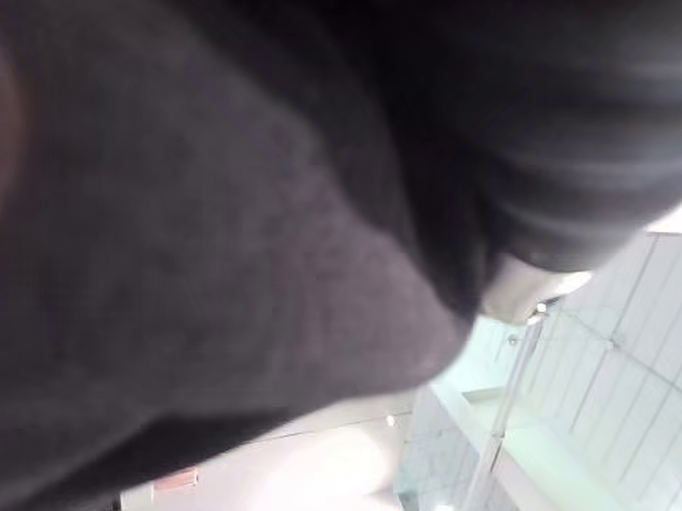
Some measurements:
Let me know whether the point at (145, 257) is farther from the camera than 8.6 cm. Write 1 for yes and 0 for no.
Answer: 0
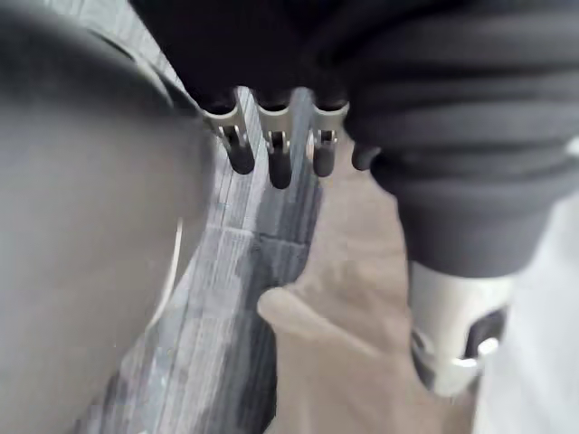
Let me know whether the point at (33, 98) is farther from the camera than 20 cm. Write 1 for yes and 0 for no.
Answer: 0
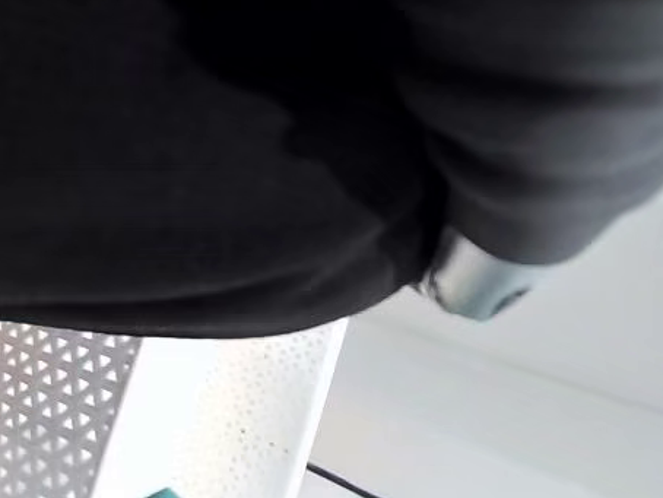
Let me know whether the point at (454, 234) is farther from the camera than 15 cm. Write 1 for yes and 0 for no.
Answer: 0
